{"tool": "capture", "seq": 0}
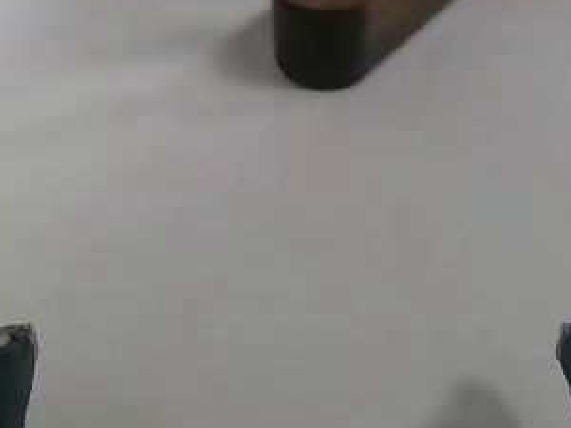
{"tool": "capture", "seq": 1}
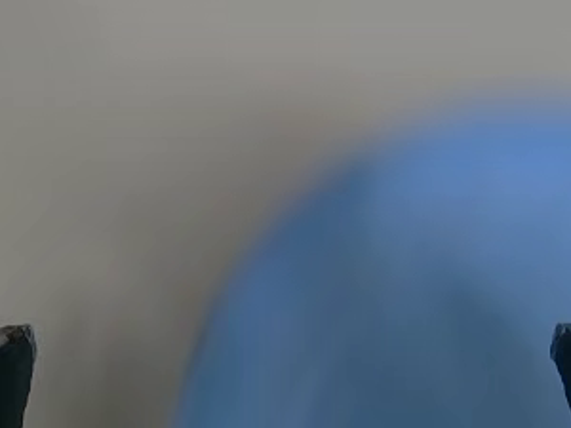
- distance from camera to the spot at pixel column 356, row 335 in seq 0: 4.9 inches.
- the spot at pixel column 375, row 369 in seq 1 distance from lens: 5.2 inches.
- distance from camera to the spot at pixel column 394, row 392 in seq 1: 5.1 inches.
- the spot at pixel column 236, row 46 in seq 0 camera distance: 7.4 inches.
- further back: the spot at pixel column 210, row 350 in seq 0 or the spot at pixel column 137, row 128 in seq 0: The spot at pixel column 137, row 128 in seq 0.
